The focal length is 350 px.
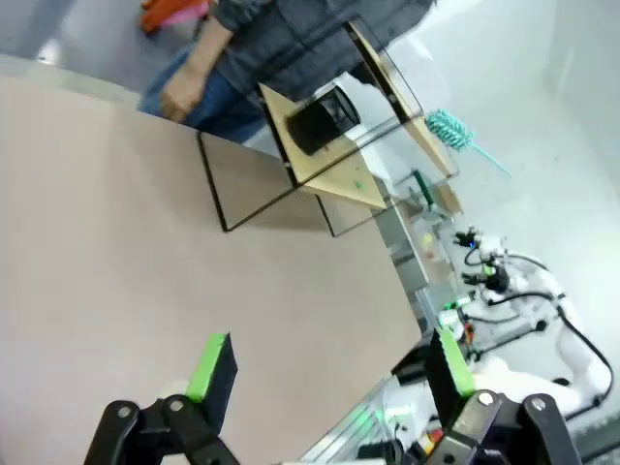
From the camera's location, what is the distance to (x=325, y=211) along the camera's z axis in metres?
0.974

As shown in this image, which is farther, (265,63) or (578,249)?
(578,249)

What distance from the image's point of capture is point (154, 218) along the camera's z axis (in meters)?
0.471

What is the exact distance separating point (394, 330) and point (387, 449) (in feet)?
1.172

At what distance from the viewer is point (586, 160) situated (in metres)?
3.121

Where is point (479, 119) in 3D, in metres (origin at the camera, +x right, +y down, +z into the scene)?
(2.012, -1.631, 3.828)

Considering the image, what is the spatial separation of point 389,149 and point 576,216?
2.626 metres

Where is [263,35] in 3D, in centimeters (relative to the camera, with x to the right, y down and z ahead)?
(-11.4, -45.2, 63.3)

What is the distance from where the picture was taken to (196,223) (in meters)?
0.542

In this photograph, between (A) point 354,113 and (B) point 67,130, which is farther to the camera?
(A) point 354,113

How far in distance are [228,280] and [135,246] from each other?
0.544 ft

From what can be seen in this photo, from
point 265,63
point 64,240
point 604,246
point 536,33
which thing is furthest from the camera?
point 604,246

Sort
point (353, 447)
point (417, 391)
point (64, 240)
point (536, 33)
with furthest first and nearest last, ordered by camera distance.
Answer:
point (536, 33), point (417, 391), point (353, 447), point (64, 240)

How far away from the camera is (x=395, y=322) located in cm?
105.4

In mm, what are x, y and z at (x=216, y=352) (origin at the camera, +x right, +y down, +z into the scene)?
(-36, 36, 118)

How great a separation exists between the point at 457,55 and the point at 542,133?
1.632 m

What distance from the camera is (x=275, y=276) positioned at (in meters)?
0.654

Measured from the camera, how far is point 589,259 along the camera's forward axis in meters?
3.152

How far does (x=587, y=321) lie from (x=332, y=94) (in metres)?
4.248

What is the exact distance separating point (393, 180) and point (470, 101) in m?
2.000

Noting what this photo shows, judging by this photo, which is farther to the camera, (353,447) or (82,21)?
(82,21)

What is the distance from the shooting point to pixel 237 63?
673mm

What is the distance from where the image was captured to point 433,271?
2.457m
